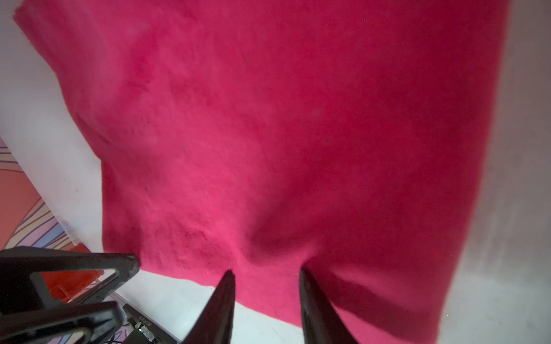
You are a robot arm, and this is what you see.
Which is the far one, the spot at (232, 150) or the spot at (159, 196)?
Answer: The spot at (159, 196)
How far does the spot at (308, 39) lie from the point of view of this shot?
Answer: 61 millimetres
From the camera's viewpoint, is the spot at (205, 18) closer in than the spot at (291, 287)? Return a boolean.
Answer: True
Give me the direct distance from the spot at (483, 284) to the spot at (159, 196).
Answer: 161 millimetres
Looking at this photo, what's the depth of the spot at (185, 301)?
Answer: 253 millimetres
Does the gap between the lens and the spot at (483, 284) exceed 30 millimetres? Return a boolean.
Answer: True
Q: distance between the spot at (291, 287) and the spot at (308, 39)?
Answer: 112 millimetres
